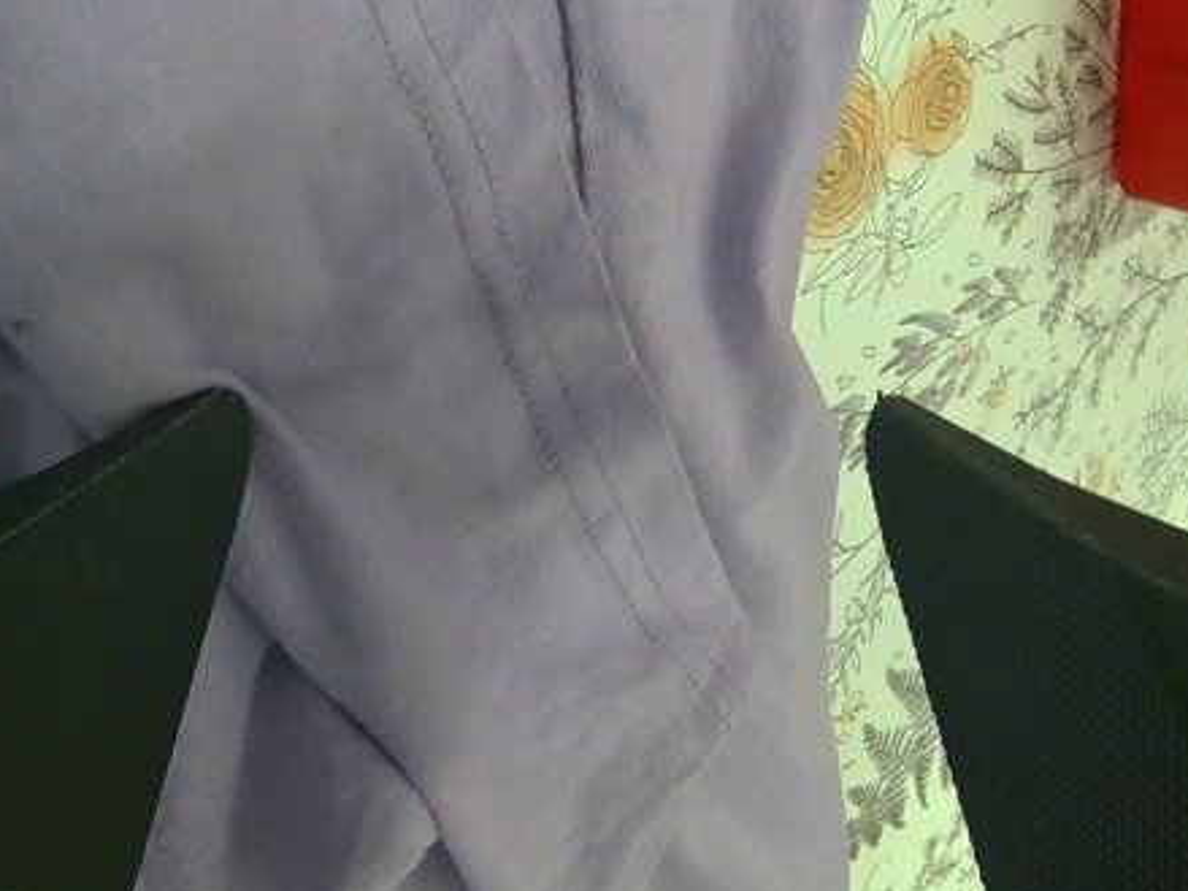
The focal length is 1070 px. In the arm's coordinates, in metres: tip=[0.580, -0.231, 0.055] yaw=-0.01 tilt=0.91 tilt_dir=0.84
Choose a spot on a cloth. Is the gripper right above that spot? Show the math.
Cloth: at (336, 23)
Going straight down, the gripper lands at: (448, 373)
Offset right in the image ~ -0.017 m
Offset up in the image ~ 0.054 m
Image right, in the arm's axes = (cos(yaw), sin(yaw)) = (cos(-0.01), sin(-0.01)) = (1.000, -0.010)
Image up, in the arm's axes = (-sin(yaw), cos(yaw)) = (0.010, 1.000)
Move = offset right * image right + offset up * image up = -0.017 * (1.000, -0.010) + 0.054 * (0.010, 1.000) = (-0.016, 0.054) m
Goal = tip + move = (0.580, -0.231) + (-0.016, 0.054) = (0.564, -0.177) m
Length of the move = sqrt((-0.016)**2 + 0.054**2) = 0.056 m
Lined up (within 0.02 m)? 0.056 >= 0.02, so no
